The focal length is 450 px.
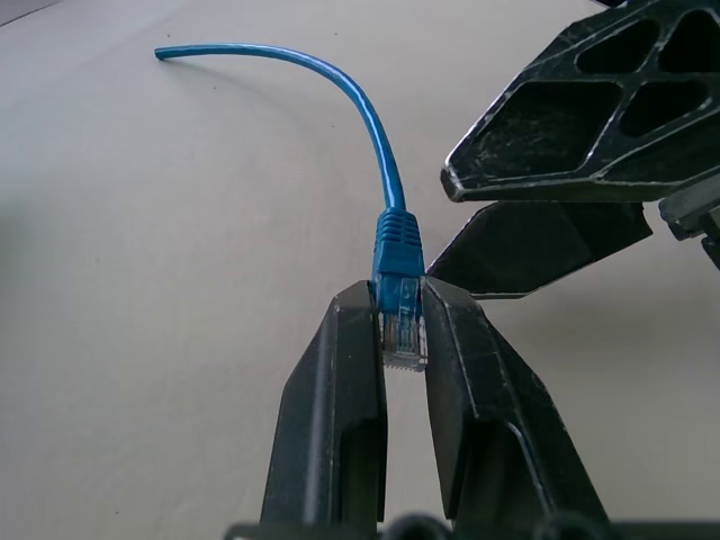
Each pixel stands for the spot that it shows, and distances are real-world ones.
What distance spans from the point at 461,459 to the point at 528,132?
0.196 feet

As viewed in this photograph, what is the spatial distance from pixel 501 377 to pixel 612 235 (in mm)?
77

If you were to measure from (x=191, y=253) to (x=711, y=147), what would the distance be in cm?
14.7

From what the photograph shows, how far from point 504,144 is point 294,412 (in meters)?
0.06

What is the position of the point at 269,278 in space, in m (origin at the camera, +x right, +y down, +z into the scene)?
(-0.031, 0.002, 0.154)

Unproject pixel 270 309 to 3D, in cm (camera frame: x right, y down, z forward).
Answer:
(-2.9, 1.3, 14.6)

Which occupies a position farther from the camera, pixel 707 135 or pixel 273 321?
pixel 273 321

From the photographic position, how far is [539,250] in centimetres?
12.0

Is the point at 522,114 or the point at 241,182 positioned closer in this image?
the point at 522,114

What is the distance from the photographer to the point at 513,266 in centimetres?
12.4

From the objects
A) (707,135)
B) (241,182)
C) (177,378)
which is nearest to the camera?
(707,135)

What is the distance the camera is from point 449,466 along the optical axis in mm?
67

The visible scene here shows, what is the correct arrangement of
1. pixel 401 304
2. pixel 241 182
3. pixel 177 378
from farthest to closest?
pixel 241 182, pixel 177 378, pixel 401 304

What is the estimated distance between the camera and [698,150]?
0.07 meters

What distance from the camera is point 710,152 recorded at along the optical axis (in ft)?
0.22

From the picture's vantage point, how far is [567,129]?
79 millimetres

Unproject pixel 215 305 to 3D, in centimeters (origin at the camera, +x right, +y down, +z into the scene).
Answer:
(-4.8, 1.1, 14.6)

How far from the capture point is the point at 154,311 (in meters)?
0.14

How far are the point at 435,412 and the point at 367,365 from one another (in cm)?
1.8

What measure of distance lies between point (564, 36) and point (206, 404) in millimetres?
124

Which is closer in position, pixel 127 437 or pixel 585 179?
pixel 585 179

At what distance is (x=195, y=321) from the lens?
14.2 centimetres

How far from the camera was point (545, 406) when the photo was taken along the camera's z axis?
0.06m
